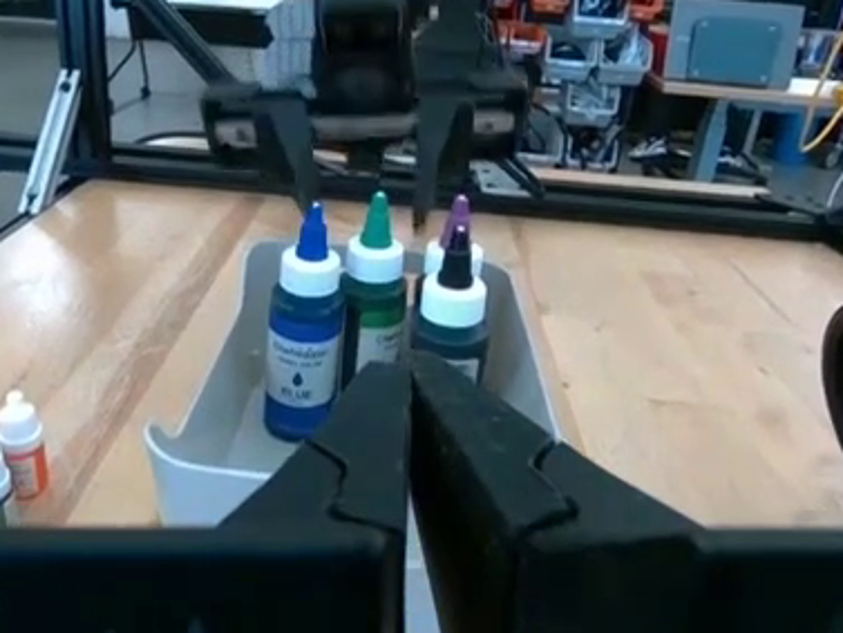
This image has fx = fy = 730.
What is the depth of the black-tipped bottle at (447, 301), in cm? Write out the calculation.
Actual span: about 2.9 cm
Edge pixels: (421, 297), (487, 308)
Span in pixels = sqrt((487 - 421)^2 + (308 - 297)^2) = 67 px
Distance = focal length * actual span / span in pixels = 730 * 2.9 / 67 = 31.6 cm
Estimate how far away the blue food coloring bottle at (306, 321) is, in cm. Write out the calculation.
Actual span: about 3.3 cm
Edge pixels: (271, 319), (343, 325)
Span in pixels = sqrt((343 - 271)^2 + (325 - 319)^2) = 72 px
Distance = focal length * actual span / span in pixels = 730 * 3.3 / 72 = 33.5 cm
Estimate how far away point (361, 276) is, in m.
0.35
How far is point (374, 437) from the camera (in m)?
0.07
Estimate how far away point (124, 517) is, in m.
0.31
